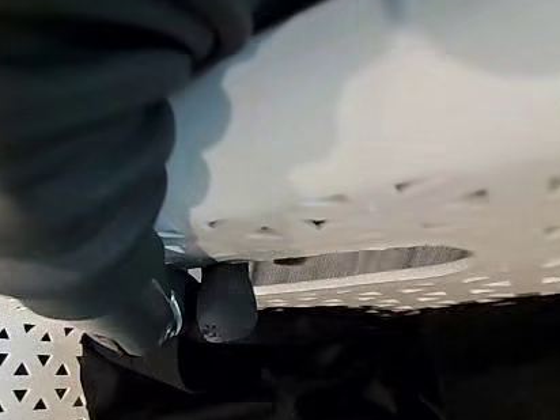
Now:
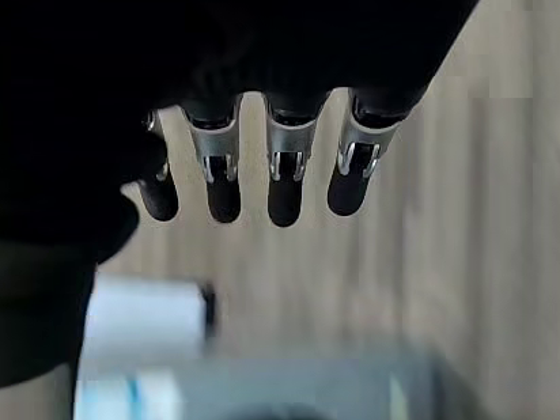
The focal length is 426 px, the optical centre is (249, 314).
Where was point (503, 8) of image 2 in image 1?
out of view
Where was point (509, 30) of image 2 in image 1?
out of view
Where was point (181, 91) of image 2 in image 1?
on the gripper
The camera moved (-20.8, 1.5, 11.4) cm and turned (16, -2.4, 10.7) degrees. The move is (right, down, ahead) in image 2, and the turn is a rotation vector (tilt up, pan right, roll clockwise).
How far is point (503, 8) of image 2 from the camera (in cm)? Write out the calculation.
Same point in image 1: out of view, so can't triangulate
Estimated depth ≈ 63.1 cm
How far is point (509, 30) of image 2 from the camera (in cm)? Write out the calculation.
Same point in image 1: out of view, so can't triangulate
Estimated depth ≈ 62.7 cm
